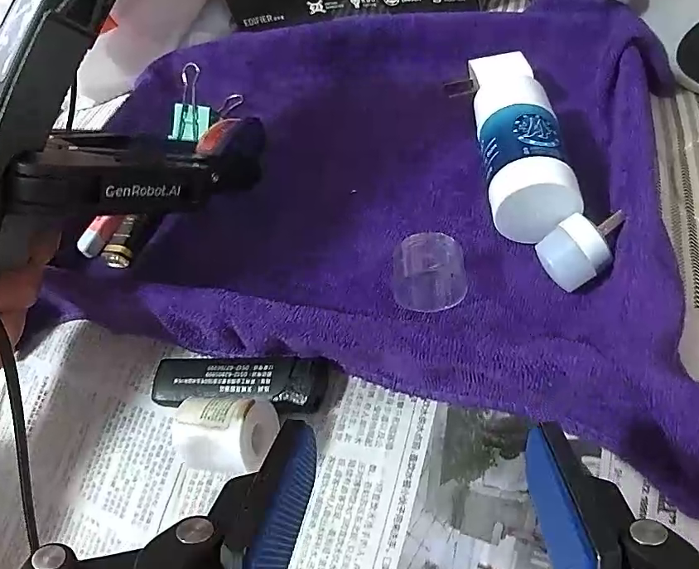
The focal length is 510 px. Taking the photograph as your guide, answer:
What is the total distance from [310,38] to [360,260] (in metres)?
0.176

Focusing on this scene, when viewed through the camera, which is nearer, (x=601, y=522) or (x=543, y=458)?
(x=601, y=522)

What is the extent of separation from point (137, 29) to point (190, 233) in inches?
8.90

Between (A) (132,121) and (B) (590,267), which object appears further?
(A) (132,121)

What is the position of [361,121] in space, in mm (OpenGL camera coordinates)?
(5, 91, -273)

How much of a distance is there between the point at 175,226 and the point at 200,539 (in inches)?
8.81

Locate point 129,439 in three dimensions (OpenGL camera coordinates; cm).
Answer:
(-10.3, -6.9, -21.0)

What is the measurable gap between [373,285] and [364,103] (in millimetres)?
130

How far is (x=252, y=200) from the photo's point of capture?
10.39 inches

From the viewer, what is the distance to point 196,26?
15.57 inches

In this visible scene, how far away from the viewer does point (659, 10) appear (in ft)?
0.632

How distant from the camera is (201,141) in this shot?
0.930 feet

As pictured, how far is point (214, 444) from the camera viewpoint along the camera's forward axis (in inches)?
6.50

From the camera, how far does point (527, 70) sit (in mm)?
224

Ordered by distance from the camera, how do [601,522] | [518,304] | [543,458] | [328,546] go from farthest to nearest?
1. [518,304]
2. [328,546]
3. [543,458]
4. [601,522]

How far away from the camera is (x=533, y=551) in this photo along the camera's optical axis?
13.6cm

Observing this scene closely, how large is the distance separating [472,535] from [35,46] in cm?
22.1

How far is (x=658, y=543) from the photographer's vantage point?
6.3cm

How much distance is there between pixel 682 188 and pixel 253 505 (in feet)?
0.717

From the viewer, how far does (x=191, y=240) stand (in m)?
0.262

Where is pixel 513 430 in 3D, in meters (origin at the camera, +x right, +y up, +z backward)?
(0.055, -0.050, -0.161)

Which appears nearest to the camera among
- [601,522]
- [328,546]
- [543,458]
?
[601,522]

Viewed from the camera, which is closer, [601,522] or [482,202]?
[601,522]
